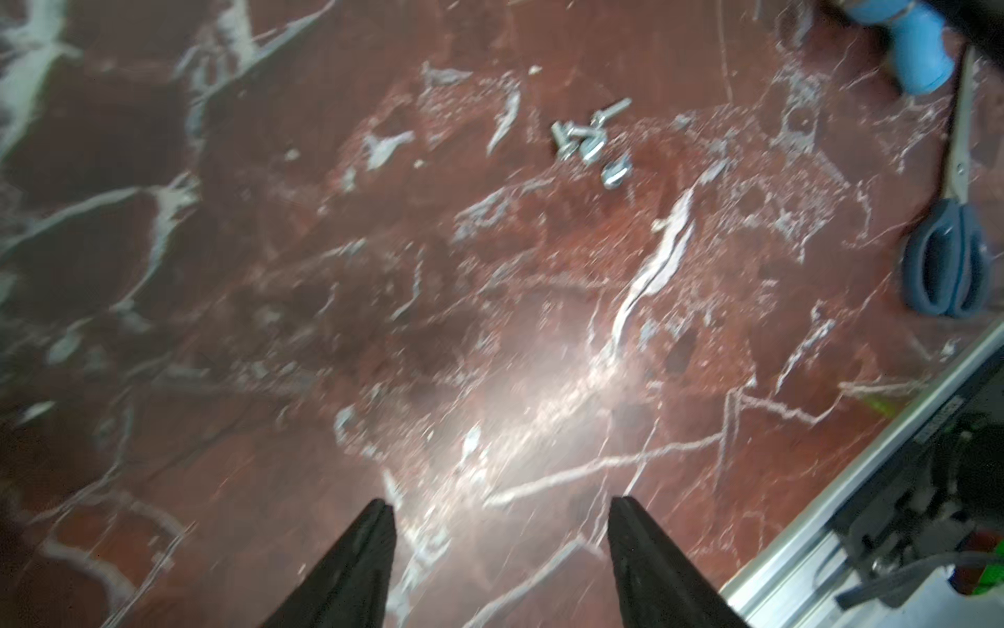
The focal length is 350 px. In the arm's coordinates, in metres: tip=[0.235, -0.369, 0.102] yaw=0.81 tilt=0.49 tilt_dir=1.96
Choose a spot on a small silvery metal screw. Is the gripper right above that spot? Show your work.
Small silvery metal screw: at (604, 114)
Where the gripper would land: (464, 413)
Gap right in the picture ≈ 0.073 m
Gap up in the picture ≈ 0.145 m
Picture right, in the arm's axes = (cos(yaw), sin(yaw)) = (cos(0.81), sin(0.81)) = (0.689, 0.724)
Picture up, in the arm's axes = (-sin(yaw), cos(yaw)) = (-0.724, 0.689)
Move = gap right * picture right + gap up * picture up = 0.073 * (0.689, 0.724) + 0.145 * (-0.724, 0.689) = (-0.055, 0.153) m
Goal = tip + move = (0.235, -0.369) + (-0.055, 0.153) = (0.180, -0.216) m
Length of the move = sqrt((-0.055)^2 + 0.153^2) = 0.163 m
Lined up (within 0.02 m)? 0.163 >= 0.02, so no
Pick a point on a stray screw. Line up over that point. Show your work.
Stray screw: at (591, 149)
Where the gripper would land: (464, 413)
Gap right in the picture ≈ 0.067 m
Gap up in the picture ≈ 0.129 m
Picture right, in the arm's axes = (cos(yaw), sin(yaw)) = (cos(0.81), sin(0.81)) = (0.689, 0.724)
Picture up, in the arm's axes = (-sin(yaw), cos(yaw)) = (-0.724, 0.689)
Move = gap right * picture right + gap up * picture up = 0.067 * (0.689, 0.724) + 0.129 * (-0.724, 0.689) = (-0.047, 0.137) m
Goal = tip + move = (0.235, -0.369) + (-0.047, 0.137) = (0.188, -0.232) m
Length of the move = sqrt((-0.047)^2 + 0.137^2) = 0.145 m
Lined up before the move (within 0.02 m)? 0.145 >= 0.02, so no
